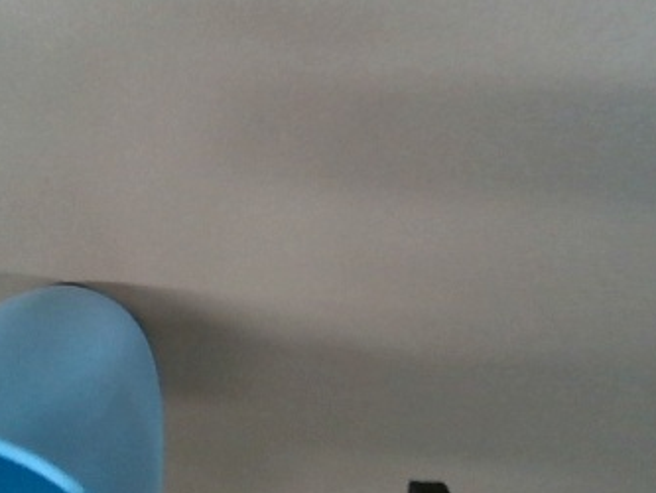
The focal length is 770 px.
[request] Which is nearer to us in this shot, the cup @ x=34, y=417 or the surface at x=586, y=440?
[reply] the cup @ x=34, y=417
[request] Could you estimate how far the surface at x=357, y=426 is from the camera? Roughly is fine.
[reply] around 25 centimetres
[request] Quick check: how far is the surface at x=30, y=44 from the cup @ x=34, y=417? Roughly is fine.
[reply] around 11 centimetres
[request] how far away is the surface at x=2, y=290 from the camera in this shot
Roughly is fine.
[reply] around 23 centimetres
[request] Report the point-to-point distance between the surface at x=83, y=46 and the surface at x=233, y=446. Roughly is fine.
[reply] around 13 centimetres
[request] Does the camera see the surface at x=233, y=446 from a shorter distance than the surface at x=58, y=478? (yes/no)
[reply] no
